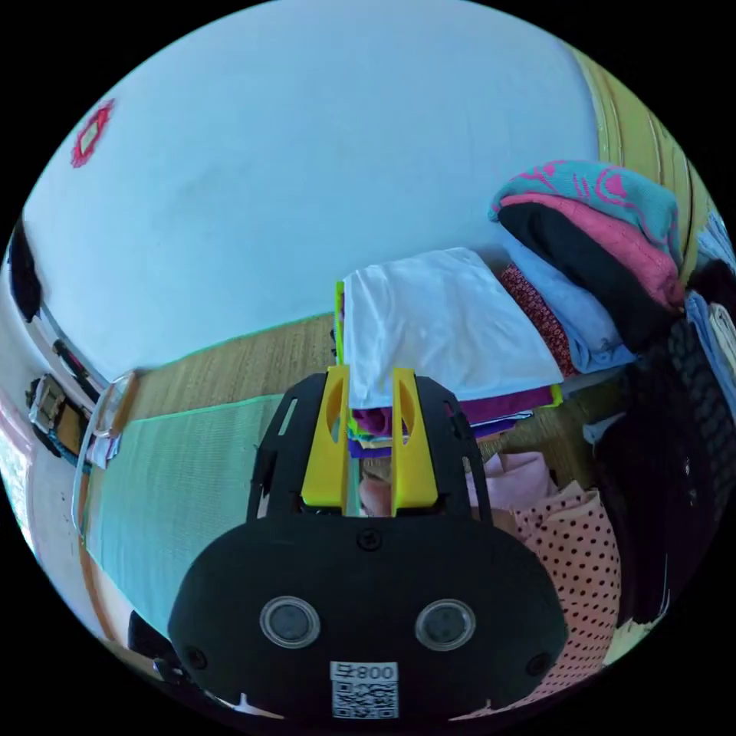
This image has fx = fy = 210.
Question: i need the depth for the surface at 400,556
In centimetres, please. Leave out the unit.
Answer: 4.1

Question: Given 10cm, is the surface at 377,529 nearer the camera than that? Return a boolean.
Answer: true

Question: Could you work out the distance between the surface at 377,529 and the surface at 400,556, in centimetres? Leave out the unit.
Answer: 0.9

